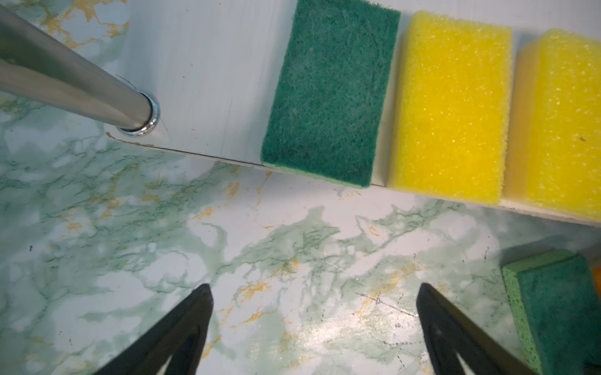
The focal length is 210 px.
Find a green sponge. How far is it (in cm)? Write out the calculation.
Pixel: (330, 92)
Opposite edges: (279, 77), (384, 98)
Size in pixels = √((384 − 279)² + (98 − 77)²) = 107 px
Actual size ≈ 6.7 cm
Distance from the camera = focal length × actual size / size in pixels = 210 × 6.7 / 107 = 13.1 cm
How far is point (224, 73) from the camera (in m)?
0.147
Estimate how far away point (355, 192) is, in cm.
21.5
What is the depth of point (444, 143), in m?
0.133
